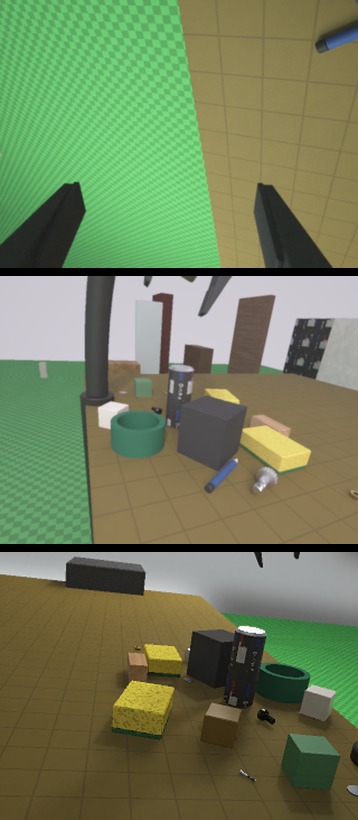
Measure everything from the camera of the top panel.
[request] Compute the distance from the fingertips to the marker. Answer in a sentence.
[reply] The gap is 240 mm.
